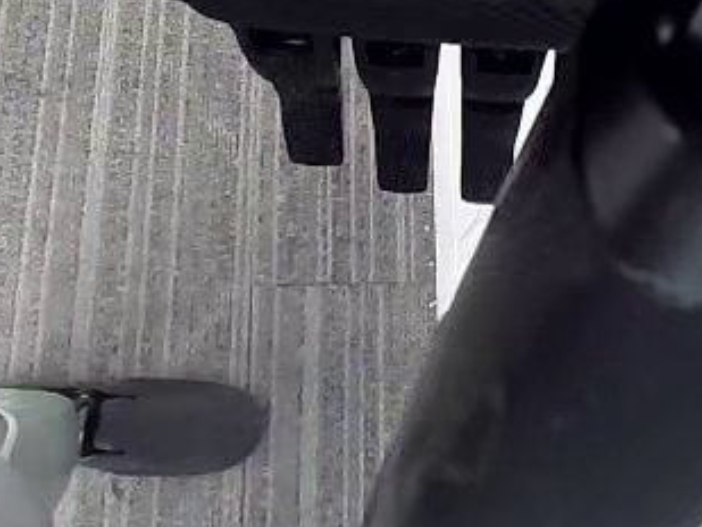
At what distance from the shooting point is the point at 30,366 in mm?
614

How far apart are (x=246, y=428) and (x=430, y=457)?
1.775 feet

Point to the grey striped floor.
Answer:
(26,214)

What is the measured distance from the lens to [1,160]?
633 millimetres

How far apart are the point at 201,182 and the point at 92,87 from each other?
0.121 m

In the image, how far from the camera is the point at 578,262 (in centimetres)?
5.4

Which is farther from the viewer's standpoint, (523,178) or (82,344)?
(82,344)

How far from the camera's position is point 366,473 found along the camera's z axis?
59.7 cm

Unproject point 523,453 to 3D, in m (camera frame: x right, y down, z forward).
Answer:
(0.016, 0.018, 0.063)

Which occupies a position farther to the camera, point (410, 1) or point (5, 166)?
point (5, 166)

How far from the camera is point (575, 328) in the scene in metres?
0.056

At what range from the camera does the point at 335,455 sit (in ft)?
1.969

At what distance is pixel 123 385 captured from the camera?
1.963 feet

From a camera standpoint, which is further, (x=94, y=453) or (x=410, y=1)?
(x=94, y=453)

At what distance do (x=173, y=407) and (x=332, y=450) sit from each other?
12.7 centimetres

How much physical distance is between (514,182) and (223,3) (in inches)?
1.52

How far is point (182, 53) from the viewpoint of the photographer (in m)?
0.650

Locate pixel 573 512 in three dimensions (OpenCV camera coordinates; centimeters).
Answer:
(2.1, 2.3, 6.4)
